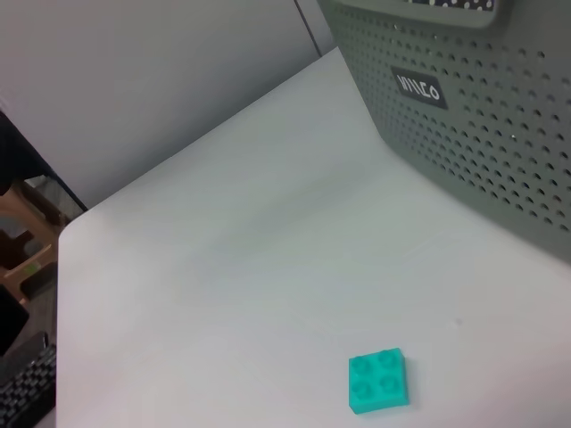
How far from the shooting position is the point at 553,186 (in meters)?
0.268

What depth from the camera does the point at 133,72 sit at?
0.700 metres

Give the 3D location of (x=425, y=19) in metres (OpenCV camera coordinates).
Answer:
(0.064, -0.094, 0.259)

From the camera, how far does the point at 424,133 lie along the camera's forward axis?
364 millimetres

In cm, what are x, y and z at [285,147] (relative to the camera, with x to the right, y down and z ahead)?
(-0.6, -7.6, 59.2)

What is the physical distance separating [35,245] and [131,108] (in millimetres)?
2166

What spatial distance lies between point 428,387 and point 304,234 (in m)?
0.189

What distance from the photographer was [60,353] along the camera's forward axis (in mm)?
495

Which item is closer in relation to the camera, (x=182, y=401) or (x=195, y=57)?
(x=182, y=401)

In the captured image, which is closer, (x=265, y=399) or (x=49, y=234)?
(x=265, y=399)

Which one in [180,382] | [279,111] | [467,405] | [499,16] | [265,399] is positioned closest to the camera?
[499,16]

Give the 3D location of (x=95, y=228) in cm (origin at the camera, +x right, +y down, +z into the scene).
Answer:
(-24.2, 1.5, 67.1)

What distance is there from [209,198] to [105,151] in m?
0.229

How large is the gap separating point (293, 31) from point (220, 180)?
0.261 meters

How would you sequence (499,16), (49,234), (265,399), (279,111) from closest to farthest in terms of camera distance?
1. (499,16)
2. (265,399)
3. (279,111)
4. (49,234)

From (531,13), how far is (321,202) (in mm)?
285

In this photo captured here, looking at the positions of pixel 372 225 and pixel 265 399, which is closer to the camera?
pixel 265 399

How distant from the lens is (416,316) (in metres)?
0.334

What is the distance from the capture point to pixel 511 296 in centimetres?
31.4

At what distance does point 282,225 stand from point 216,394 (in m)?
0.167

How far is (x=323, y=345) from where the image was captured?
1.154ft

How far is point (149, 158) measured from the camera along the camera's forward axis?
0.758m

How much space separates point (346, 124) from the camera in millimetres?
563
